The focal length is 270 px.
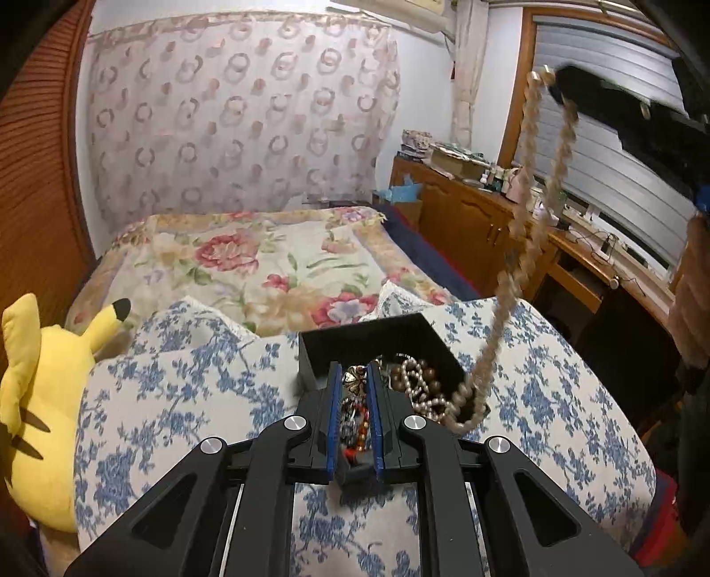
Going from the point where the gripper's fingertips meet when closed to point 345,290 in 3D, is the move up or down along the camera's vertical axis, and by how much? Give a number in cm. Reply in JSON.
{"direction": "up", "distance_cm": 7.0}

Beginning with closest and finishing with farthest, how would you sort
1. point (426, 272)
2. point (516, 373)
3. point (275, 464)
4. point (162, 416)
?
point (275, 464) → point (162, 416) → point (516, 373) → point (426, 272)

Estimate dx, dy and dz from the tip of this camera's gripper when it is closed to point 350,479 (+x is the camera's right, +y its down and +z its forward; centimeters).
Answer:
(-0.3, 9.2, 3.6)

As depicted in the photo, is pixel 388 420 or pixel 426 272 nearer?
pixel 388 420

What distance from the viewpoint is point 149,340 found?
48.8cm

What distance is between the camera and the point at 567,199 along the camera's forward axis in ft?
4.134

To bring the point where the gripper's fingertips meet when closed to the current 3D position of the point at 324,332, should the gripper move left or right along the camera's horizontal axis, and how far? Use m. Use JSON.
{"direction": "left", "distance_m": 0.027}

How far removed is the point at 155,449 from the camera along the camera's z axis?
168 millimetres

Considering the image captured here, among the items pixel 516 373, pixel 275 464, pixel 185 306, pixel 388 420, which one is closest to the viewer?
pixel 275 464

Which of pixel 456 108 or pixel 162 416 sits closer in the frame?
pixel 162 416

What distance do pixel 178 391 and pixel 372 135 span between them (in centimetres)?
212.1

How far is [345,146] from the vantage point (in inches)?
71.23

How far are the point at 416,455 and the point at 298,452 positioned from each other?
34 millimetres

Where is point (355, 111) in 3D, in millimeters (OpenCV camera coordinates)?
(6, -1397, 1648)

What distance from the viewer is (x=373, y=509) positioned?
0.171 meters

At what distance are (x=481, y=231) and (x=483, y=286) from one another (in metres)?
0.328

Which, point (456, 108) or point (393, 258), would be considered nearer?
point (393, 258)

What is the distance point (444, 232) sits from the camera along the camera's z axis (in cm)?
171.5

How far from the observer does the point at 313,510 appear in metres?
0.165

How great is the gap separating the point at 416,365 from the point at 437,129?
2.378m

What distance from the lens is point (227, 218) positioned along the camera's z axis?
1.156m

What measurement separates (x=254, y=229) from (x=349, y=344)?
1.020 metres

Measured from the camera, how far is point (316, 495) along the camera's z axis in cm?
17.5

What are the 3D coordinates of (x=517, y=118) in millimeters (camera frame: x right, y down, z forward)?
(1155, -1303, 1357)

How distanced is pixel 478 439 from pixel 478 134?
220.6 cm

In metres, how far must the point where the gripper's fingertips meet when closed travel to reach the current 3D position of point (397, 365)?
0.140

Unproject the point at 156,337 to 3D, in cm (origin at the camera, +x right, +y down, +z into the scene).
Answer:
(-45.3, 8.0, 50.0)
